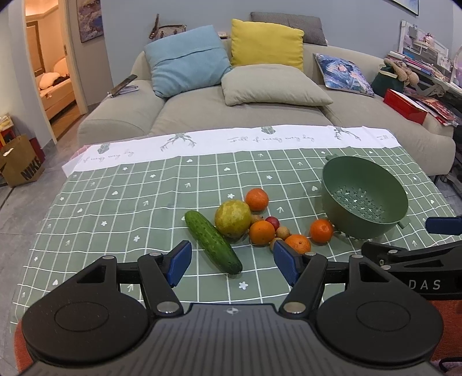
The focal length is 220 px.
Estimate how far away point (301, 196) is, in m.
0.46
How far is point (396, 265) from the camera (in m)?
0.10
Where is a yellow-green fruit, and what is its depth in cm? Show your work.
Position in the image: (233, 216)
Endpoints: (232, 200), (232, 238)
Apparent size = 238 - 200 = 38 px
Actual size ≈ 6.5 cm
Distance = focal length * actual size / apparent size = 220 * 6.5 / 38 = 37.6 cm
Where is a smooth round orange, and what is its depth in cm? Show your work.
Position in the image: (257, 199)
Endpoints: (248, 191), (265, 208)
Apparent size = sqrt((265 - 248)^2 + (208 - 191)^2) = 24 px
Actual size ≈ 4.5 cm
Distance = focal length * actual size / apparent size = 220 * 4.5 / 24 = 41.2 cm
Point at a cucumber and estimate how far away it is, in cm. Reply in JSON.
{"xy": [219, 250], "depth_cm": 33.0}
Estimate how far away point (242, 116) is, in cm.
76.0
